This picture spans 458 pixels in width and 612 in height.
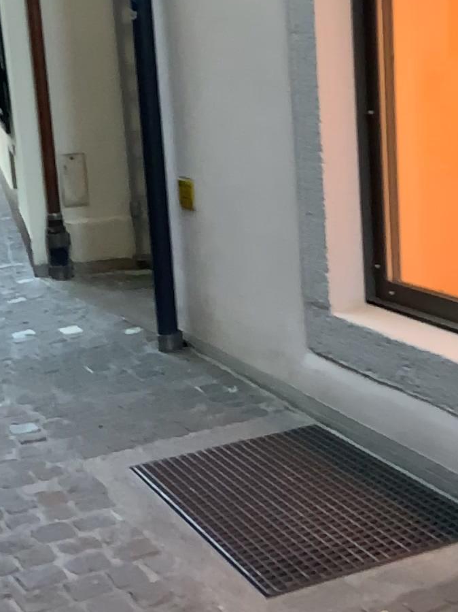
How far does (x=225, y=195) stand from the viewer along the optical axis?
12.9 ft

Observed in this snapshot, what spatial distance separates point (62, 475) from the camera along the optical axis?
10.7ft

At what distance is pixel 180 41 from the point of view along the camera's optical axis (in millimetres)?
4061

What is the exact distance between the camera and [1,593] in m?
2.56

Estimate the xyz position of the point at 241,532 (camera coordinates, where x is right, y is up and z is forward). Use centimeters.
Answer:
(3, -58, 281)

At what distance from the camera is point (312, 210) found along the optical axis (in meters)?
3.39

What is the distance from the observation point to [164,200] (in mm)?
4363

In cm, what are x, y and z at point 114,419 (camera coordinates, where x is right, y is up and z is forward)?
(-40, -39, 374)

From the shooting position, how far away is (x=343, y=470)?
10.5 ft

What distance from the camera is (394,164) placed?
337 cm

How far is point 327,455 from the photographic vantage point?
10.9 ft
